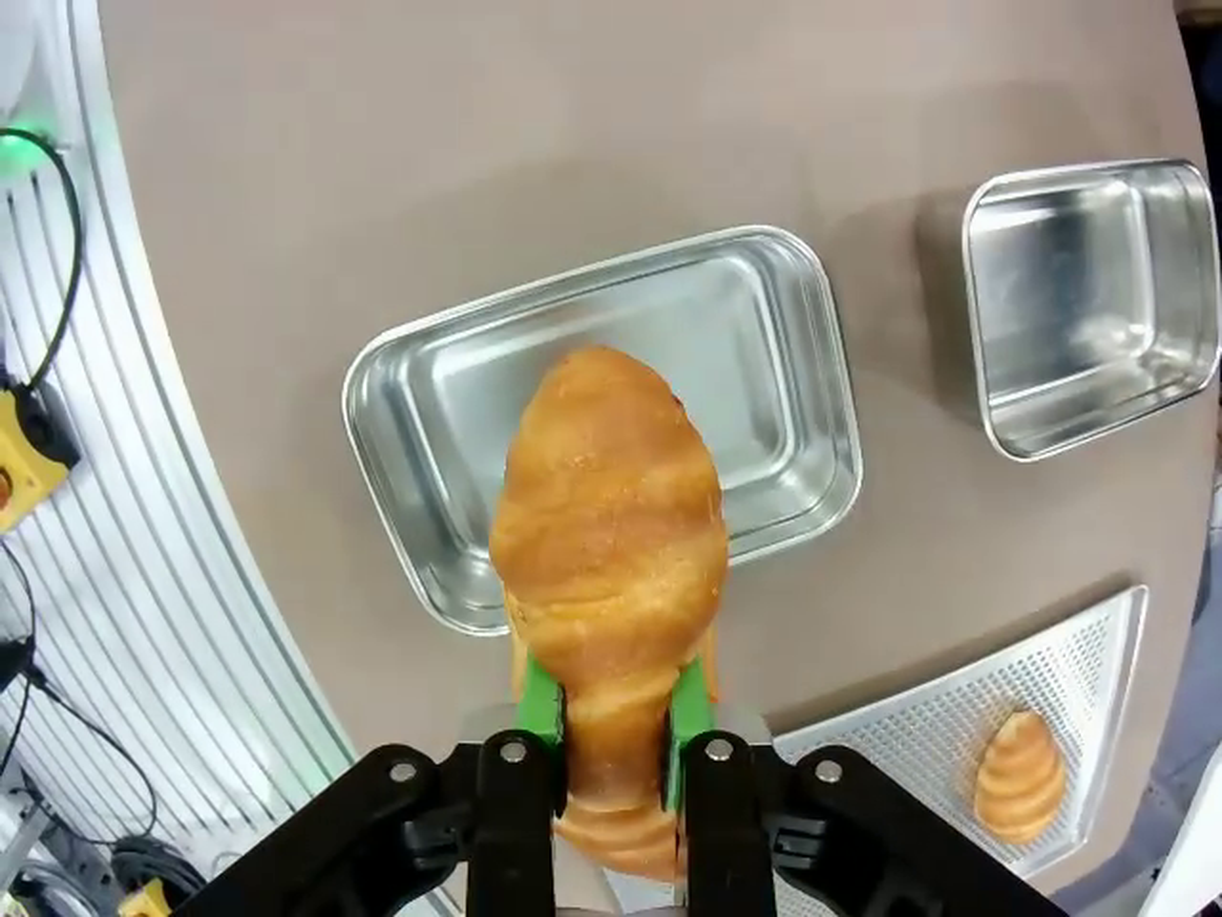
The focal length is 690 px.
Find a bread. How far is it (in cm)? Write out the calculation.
Location: (608, 530)
Opposite edges: (505, 595), (710, 624)
Apparent size = √((710 - 505)² + (624 - 595)²) = 207 px
Physical size ≈ 3.7 cm
Depth = focal length × physical size / apparent size = 690 × 3.7 / 207 = 12.3 cm
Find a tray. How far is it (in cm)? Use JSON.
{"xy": [927, 734], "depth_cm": 39.5}
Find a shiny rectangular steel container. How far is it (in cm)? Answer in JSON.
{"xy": [728, 310], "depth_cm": 29.1}
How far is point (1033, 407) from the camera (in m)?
0.30
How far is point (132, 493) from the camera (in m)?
0.43
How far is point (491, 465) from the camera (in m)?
0.30
